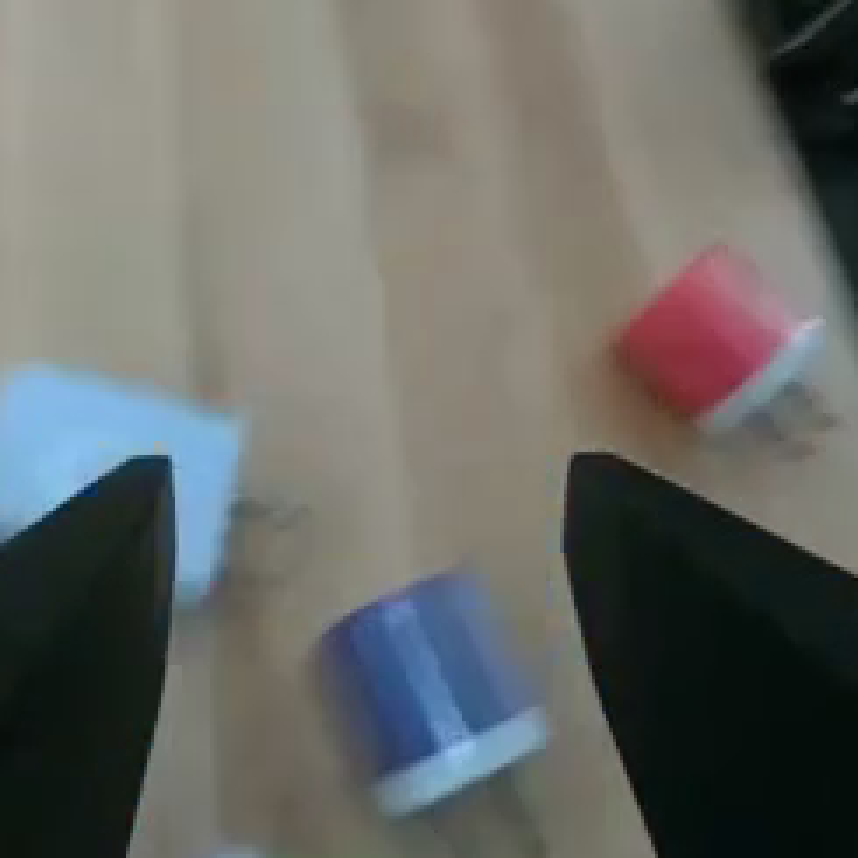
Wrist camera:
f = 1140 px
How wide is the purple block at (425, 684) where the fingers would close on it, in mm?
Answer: approx. 33 millimetres
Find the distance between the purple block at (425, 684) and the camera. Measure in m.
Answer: approx. 0.194 metres
